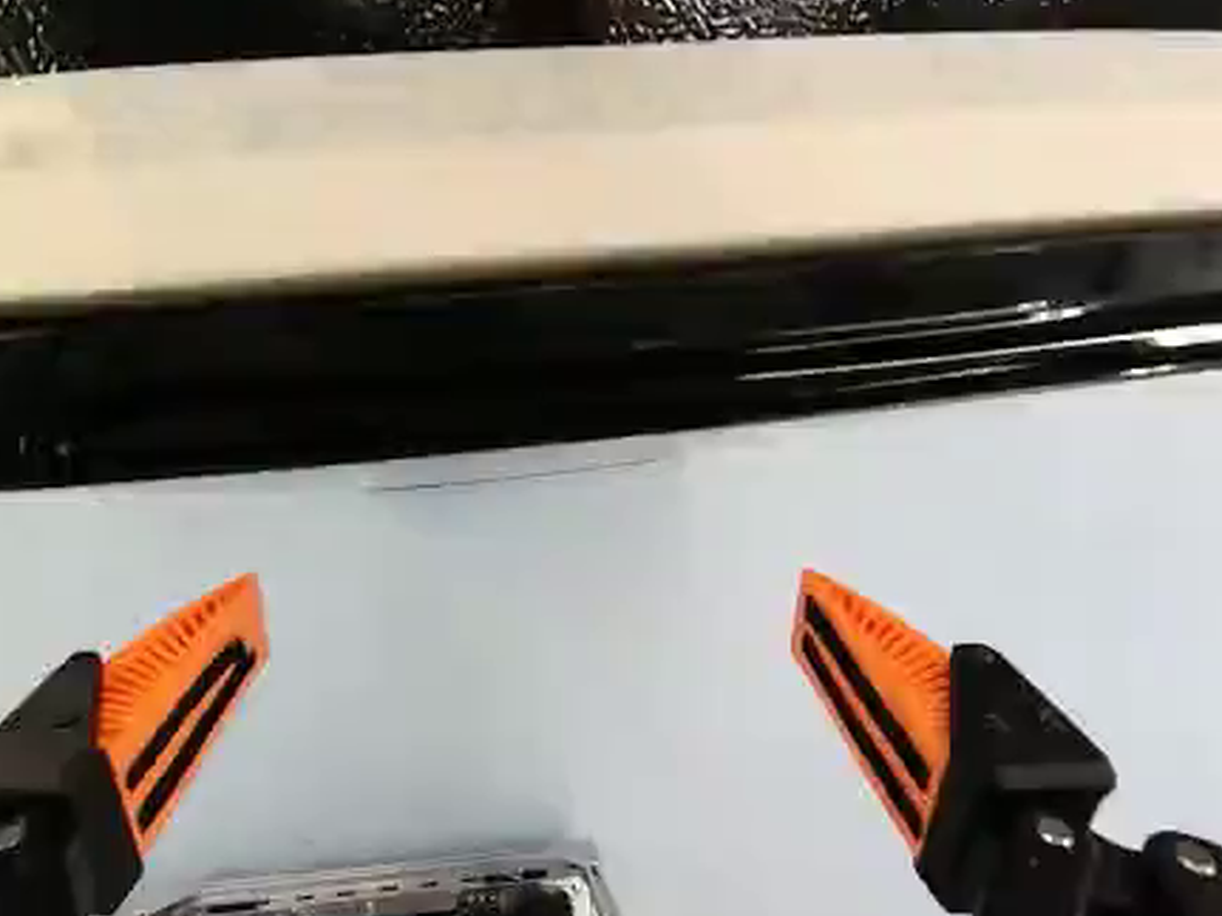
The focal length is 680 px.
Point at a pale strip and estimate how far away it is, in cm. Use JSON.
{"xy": [191, 180], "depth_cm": 14.9}
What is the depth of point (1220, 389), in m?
1.071
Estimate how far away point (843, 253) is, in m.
0.167
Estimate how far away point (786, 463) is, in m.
0.993
